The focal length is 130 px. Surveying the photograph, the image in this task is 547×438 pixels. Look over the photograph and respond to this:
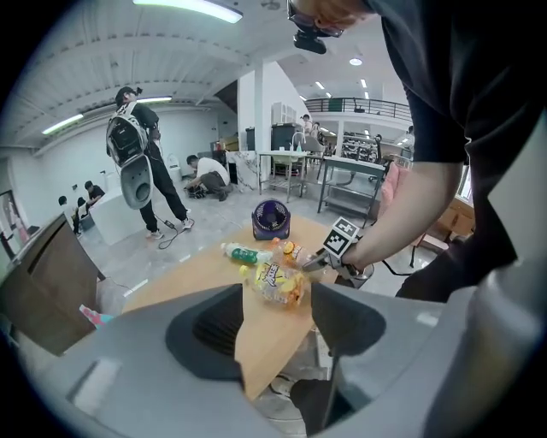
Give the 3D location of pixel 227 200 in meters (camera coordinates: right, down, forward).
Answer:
(-0.855, -0.365, 2.230)

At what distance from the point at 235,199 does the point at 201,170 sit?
815 mm

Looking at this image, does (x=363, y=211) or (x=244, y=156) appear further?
(x=244, y=156)

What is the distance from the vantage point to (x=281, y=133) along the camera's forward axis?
2.227m

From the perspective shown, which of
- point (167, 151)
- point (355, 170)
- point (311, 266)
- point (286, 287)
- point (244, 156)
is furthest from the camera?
point (167, 151)

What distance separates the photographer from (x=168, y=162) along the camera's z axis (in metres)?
3.641

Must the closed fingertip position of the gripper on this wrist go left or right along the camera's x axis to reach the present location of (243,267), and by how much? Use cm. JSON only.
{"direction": "left", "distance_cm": 11.1}

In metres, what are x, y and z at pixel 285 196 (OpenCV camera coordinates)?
(0.184, -0.468, 2.426)

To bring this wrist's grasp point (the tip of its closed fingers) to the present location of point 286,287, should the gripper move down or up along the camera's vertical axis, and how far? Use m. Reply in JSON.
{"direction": "down", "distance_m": 0.121}

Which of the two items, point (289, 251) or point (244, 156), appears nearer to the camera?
point (289, 251)

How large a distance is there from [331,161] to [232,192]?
6.494 feet

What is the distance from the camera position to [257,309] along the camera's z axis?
12.93 inches

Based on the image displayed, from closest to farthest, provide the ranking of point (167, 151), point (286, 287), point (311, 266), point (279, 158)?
point (286, 287)
point (311, 266)
point (279, 158)
point (167, 151)

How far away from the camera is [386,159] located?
7.451ft

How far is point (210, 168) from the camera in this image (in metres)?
2.087

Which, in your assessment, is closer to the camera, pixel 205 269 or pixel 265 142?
pixel 205 269

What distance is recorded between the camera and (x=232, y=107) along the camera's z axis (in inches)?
134.11

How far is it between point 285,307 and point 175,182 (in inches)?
206.38

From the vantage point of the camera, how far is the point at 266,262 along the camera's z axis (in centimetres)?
42.0

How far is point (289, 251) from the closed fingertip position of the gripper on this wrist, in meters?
0.339

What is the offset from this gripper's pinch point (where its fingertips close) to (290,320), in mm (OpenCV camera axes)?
(33, 220, 192)

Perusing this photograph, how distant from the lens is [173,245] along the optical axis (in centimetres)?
115.9

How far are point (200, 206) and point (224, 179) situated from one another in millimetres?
684

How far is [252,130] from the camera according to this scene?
252.8cm

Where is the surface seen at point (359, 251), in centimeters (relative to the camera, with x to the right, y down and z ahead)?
(21.0, 7.8, 28.6)

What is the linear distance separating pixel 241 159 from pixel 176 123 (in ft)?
12.466

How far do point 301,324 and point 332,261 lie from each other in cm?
19.4
